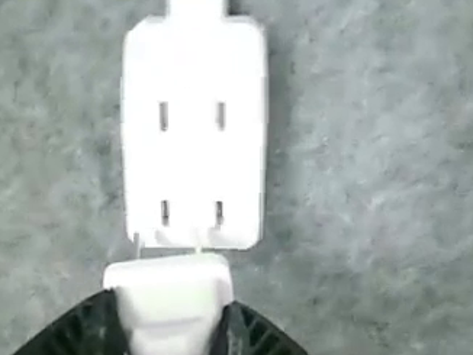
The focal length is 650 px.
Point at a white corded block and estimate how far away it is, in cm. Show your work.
Location: (193, 84)
Endpoints: (122, 115), (266, 115)
Span in pixels = 266 - 122 = 144 px
Physical span ≈ 3.0 cm
Depth = focal length * physical span / span in pixels = 650 * 3.0 / 144 = 13.5 cm
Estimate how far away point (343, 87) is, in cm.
15.2
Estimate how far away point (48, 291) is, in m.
0.18
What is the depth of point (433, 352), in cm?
18.5
